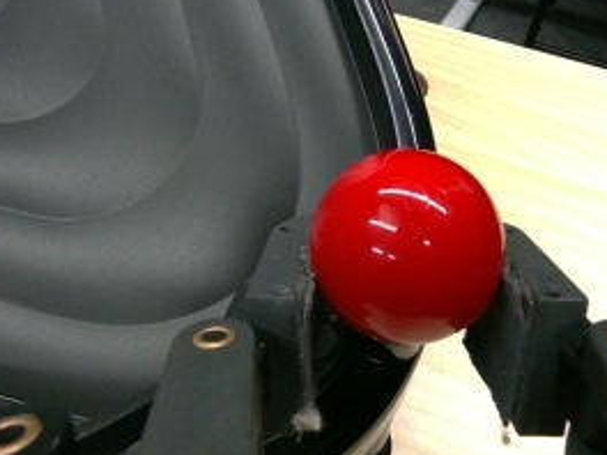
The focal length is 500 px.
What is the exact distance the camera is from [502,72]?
33.3 centimetres

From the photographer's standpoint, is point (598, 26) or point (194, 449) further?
point (598, 26)

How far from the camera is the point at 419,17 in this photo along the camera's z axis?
1509 millimetres

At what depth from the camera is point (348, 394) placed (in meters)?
0.094

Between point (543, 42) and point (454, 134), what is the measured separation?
4.483ft

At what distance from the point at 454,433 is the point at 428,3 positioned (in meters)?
1.613

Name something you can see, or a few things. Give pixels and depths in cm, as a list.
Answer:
- red knob [405, 244]: 7.8 cm

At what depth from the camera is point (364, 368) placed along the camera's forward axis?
0.323 feet

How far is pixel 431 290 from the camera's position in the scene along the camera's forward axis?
0.256 feet

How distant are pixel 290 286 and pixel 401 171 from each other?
0.089 feet

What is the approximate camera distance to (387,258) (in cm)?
7.8

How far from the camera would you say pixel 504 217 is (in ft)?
0.847

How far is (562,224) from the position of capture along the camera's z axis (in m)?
0.254

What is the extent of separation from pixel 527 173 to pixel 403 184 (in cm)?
22.5

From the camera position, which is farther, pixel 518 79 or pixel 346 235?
pixel 518 79

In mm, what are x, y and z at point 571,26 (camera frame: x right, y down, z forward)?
(822, -619, 1458)

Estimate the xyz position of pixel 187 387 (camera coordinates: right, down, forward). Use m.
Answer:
(-0.014, 0.019, 0.062)

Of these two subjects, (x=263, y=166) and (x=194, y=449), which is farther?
(x=263, y=166)
